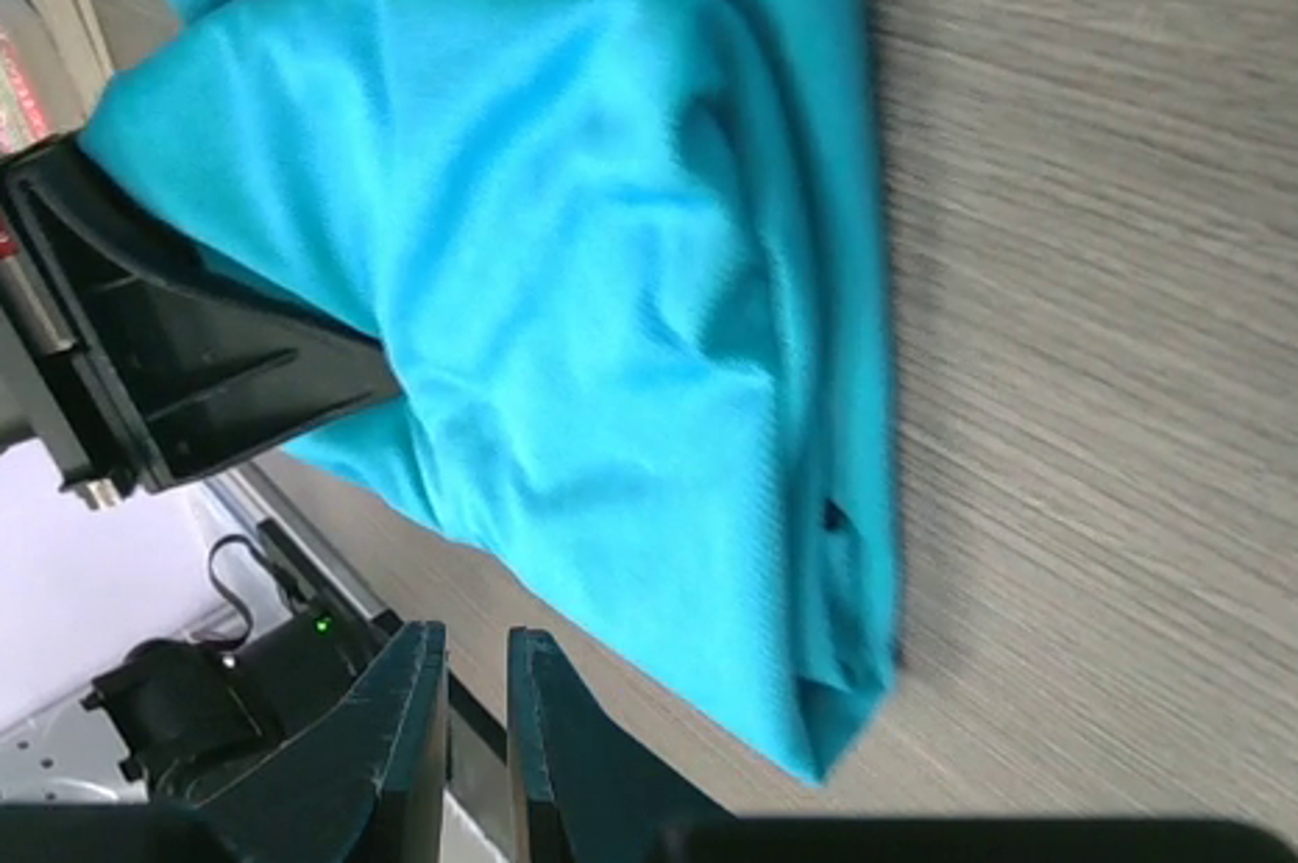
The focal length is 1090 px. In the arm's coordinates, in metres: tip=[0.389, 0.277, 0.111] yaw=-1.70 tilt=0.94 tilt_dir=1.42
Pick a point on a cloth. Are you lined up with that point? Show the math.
Cloth: at (550, 140)
Going straight down, the gripper lands at: (926, 368)
Error right in the image ≈ -0.076 m
Error up in the image ≈ 0.013 m
Image right, in the arm's axes = (cos(yaw), sin(yaw)) = (cos(-1.70), sin(-1.70)) = (-0.129, -0.992)
Image up, in the arm's axes = (-sin(yaw), cos(yaw)) = (0.992, -0.129)
Move = error right × image right + error up × image up = -0.076 × (-0.129, -0.992) + 0.013 × (0.992, -0.129) = (0.023, 0.074) m
Goal = tip + move = (0.389, 0.277) + (0.023, 0.074) = (0.412, 0.351) m
Length of the move = √(0.023² + 0.074²) = 0.077 m
Lined up (within 0.02 m)? 0.077 ≥ 0.02, so no
